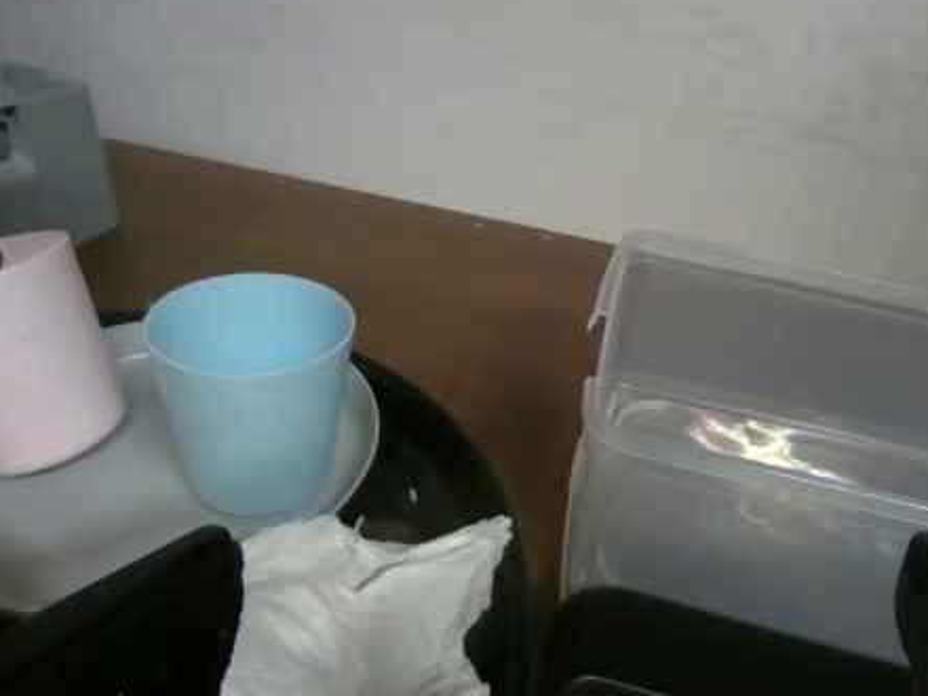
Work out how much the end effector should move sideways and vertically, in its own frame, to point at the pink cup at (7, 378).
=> 201 mm to the left, then 51 mm down.
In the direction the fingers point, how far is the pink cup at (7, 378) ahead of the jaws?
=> Approximately 139 mm.
